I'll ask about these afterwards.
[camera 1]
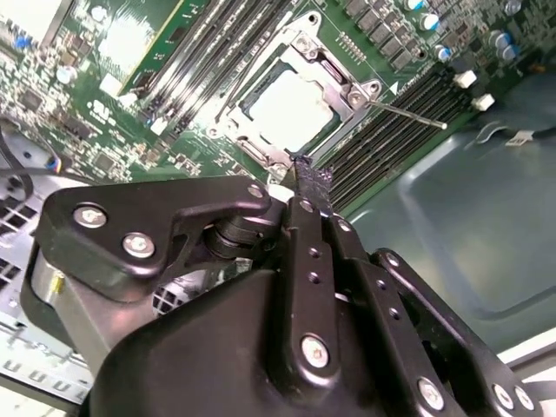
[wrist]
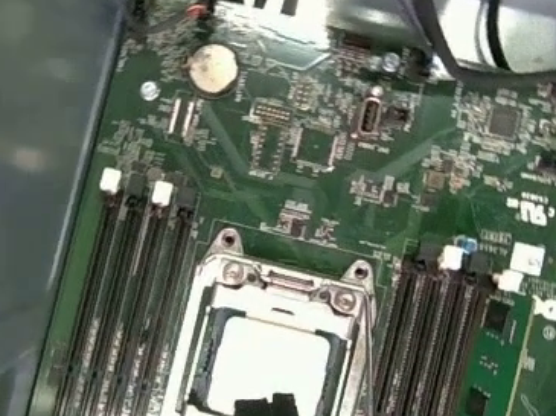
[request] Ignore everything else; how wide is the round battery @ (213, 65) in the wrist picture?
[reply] 2.1 centimetres.
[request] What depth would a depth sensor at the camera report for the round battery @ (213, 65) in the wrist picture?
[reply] 24.5 centimetres.
